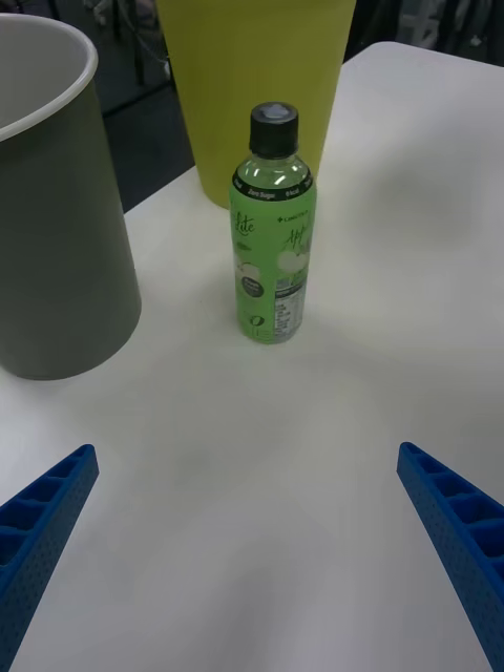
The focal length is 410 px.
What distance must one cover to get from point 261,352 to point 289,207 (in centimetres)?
15.9

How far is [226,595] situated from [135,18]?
3.093m

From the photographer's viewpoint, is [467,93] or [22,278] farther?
[467,93]

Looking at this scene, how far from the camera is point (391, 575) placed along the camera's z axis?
284 millimetres

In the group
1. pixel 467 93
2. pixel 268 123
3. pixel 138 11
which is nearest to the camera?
pixel 268 123

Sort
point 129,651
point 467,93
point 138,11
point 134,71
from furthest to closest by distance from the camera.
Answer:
point 138,11 → point 134,71 → point 467,93 → point 129,651

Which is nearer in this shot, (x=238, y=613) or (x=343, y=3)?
(x=238, y=613)

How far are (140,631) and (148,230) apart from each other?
40.5 cm

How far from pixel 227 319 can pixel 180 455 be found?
0.475 ft

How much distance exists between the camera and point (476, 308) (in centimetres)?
42.0

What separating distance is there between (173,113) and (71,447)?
87.72 inches

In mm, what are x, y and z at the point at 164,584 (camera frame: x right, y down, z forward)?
(-60, 172, 285)

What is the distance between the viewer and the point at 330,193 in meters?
0.537

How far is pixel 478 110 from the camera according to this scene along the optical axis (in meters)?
0.653

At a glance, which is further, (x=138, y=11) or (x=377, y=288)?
(x=138, y=11)

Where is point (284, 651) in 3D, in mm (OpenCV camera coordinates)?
(21, 201, 261)

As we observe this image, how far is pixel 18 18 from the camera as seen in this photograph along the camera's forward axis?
0.980 feet

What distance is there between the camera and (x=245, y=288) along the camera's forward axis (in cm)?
34.6

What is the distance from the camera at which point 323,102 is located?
17.01 inches

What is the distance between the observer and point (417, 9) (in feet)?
7.165

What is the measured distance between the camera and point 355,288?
1.442ft

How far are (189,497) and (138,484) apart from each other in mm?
43

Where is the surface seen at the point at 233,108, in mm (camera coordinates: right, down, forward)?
(-17, -228, 407)
